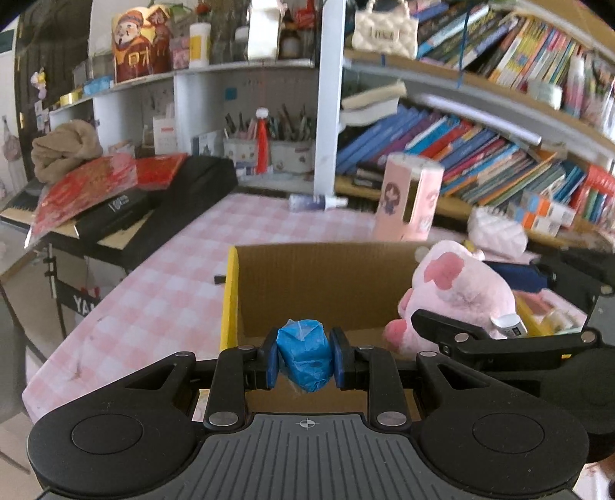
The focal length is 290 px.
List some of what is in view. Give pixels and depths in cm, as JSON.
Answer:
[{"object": "keyboard", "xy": [154, 208], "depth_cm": 48.5}, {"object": "white quilted purse", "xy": [496, 231], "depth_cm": 44.9}, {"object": "pink checked tablecloth", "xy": [162, 285], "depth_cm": 35.7}, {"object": "plush", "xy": [461, 292], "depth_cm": 13.0}, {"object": "pink cylindrical container", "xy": [409, 200], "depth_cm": 34.2}, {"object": "small spray bottle", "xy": [317, 202], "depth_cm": 54.6}]

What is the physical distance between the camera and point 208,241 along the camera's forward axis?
1.481 feet

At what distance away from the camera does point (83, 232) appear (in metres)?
0.389

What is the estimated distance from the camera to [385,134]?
0.554 m

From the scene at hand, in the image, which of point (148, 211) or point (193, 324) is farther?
point (148, 211)

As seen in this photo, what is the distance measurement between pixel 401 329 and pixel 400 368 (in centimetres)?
7.6

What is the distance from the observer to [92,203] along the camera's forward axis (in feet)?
1.581

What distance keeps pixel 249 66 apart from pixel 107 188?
423 mm

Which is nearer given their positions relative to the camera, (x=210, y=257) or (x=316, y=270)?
(x=316, y=270)

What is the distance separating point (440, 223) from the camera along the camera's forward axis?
56.3 centimetres

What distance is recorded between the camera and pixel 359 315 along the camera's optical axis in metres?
0.302

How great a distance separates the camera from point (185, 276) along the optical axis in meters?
0.375

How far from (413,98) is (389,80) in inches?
3.52

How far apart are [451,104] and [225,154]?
60.5cm

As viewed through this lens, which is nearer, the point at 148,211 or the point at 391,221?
the point at 391,221

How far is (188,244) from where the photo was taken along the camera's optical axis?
0.439 meters

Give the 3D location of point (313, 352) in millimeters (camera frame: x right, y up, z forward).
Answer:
(2, -35, 113)

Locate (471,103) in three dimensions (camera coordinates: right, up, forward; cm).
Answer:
(36.9, 36.7, 49.8)
